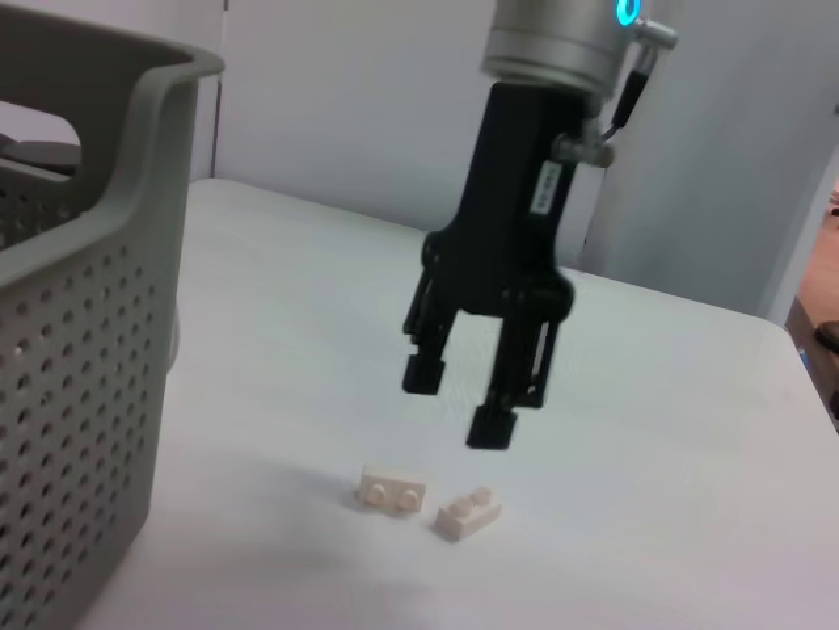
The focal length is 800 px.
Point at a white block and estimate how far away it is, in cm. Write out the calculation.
Location: (388, 488)
Opposite edges: (361, 483), (424, 495)
Span in pixels = √((424 - 361)² + (495 - 483)²) = 64 px
Physical span ≈ 3.1 cm
Distance from the camera = focal length · physical span / span in pixels = 800 · 3.1 / 64 = 38.8 cm
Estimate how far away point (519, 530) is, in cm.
38.8
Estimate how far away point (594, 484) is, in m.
0.438
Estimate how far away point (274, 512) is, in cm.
36.7
